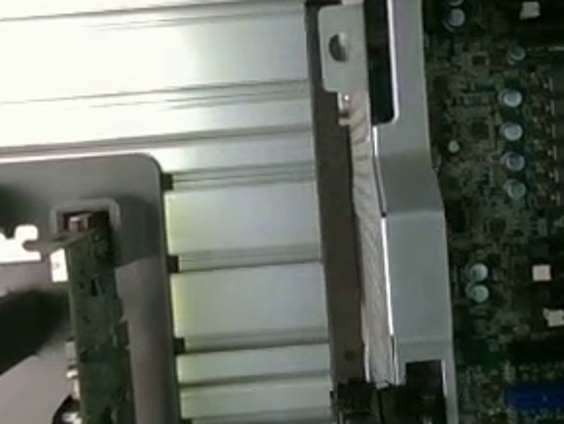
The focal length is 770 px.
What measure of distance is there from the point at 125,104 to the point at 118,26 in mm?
37

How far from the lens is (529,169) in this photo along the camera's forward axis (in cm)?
34.3

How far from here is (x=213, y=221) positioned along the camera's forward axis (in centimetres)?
37.1

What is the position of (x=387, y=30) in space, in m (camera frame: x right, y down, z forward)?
(0.030, -0.051, 0.214)

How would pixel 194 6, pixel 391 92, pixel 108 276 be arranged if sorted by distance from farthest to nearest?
pixel 194 6 > pixel 108 276 > pixel 391 92

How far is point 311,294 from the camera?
36.9cm

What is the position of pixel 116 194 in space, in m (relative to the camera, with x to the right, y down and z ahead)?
(-0.077, -0.009, 0.368)

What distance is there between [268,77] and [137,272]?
0.364 feet

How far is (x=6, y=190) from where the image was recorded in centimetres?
37.1

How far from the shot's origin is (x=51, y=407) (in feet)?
1.233

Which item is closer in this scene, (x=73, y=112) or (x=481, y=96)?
(x=481, y=96)

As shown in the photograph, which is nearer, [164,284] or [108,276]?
[108,276]

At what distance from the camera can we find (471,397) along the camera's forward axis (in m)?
0.353

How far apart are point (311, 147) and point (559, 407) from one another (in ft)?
0.547

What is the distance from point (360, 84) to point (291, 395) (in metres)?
0.202

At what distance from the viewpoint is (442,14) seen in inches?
13.39

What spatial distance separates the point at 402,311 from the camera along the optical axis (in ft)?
0.664

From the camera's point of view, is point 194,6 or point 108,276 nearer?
point 108,276

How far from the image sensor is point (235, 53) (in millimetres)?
364

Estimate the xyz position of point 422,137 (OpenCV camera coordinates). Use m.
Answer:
(0.040, -0.021, 0.215)

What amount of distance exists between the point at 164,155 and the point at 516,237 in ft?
0.554

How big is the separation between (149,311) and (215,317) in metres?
0.031

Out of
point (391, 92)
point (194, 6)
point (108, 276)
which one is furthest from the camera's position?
point (194, 6)
